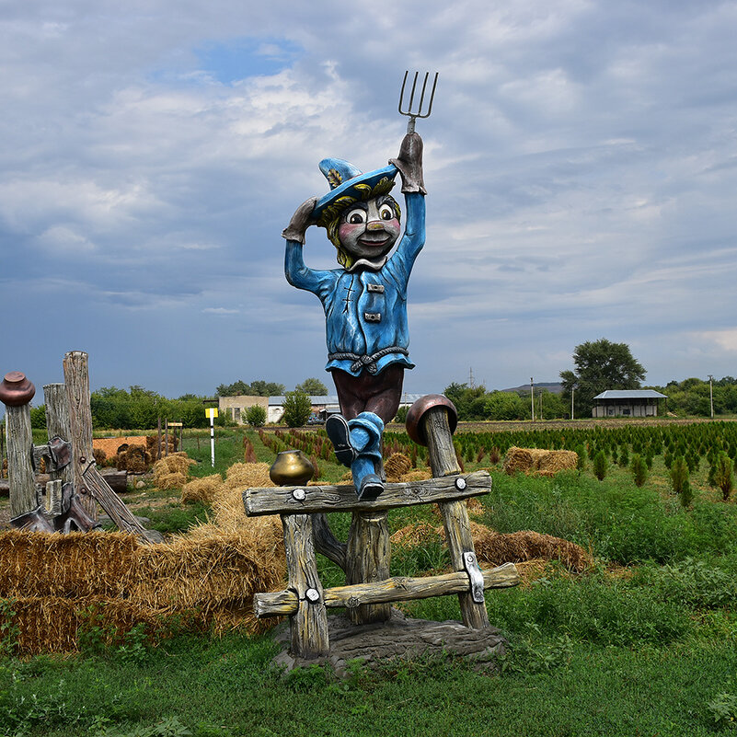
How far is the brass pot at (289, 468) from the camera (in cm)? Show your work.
Opposite edges: (269, 470), (315, 470)
Physical size ≈ 34.2 cm
Size in the image = 315 − 269 = 46 px
Focal length ≈ 700 px
Depth = focal length × physical size ÷ size in the image = 700 × 34.2 ÷ 46 = 520.4 cm
